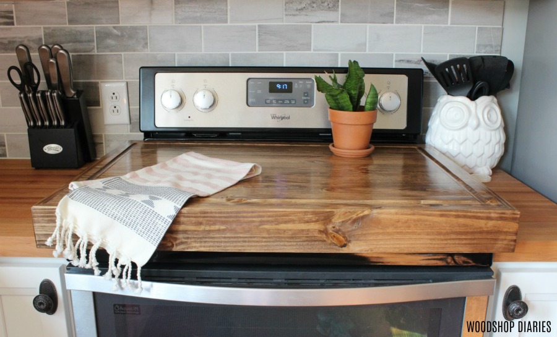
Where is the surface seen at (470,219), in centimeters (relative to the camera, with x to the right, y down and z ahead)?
(30, 8, 75)

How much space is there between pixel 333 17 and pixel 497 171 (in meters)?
0.60

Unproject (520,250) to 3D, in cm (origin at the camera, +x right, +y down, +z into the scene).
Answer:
(42, 14, 82)

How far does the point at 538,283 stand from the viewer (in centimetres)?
84

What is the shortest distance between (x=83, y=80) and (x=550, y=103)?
3.98ft

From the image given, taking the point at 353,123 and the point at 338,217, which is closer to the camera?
the point at 338,217

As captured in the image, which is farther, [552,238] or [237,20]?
[237,20]

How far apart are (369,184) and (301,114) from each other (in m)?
0.40

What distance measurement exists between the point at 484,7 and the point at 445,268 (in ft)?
2.69

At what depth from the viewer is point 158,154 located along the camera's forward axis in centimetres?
111

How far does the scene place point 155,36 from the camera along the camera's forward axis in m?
1.31

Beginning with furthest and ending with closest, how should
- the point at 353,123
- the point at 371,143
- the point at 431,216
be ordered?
1. the point at 371,143
2. the point at 353,123
3. the point at 431,216

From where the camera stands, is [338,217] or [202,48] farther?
[202,48]

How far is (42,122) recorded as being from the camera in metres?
1.24

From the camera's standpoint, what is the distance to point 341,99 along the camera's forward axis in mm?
1062

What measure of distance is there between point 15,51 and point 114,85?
0.26 meters

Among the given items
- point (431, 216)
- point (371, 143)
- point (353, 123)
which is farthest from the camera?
point (371, 143)

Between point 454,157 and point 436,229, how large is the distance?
0.47m

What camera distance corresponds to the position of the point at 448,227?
75 cm

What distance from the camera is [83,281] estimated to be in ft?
2.61

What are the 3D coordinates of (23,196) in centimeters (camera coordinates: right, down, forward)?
(-55, 6, 103)

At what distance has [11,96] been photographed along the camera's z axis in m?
1.35

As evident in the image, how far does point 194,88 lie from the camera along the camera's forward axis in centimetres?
123
